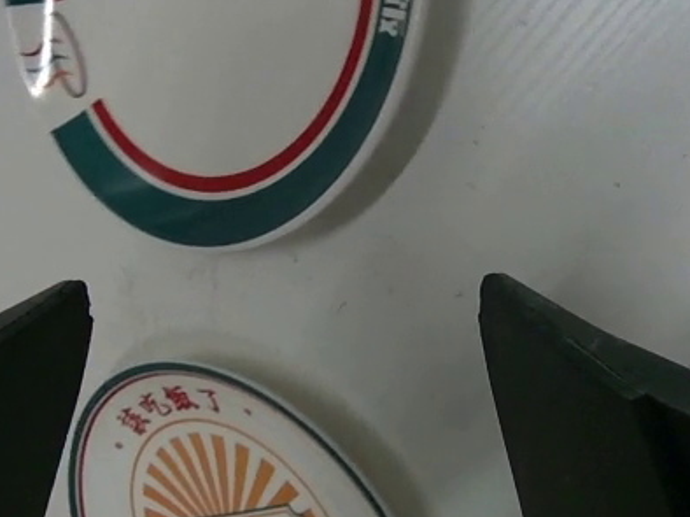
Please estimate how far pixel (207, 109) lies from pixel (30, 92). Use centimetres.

approx. 9 cm

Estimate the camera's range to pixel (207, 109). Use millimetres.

approx. 232 mm

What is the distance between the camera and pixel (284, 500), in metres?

approx. 0.25 m

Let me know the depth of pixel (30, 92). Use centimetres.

approx. 26 cm

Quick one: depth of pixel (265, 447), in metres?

approx. 0.25 m

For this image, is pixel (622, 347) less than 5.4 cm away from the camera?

no

